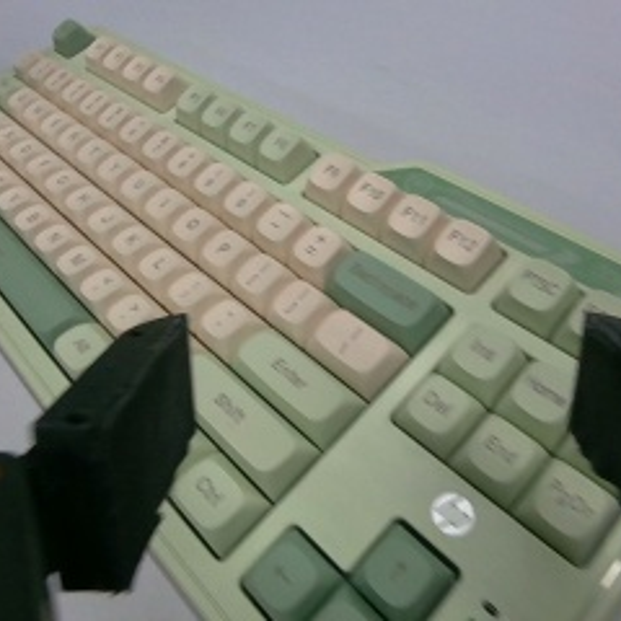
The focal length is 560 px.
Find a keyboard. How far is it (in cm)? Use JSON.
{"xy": [115, 197], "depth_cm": 23.0}
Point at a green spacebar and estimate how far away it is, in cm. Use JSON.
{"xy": [68, 332], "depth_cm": 18.6}
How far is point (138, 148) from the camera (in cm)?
23.9
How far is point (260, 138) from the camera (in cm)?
22.2
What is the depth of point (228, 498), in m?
0.144
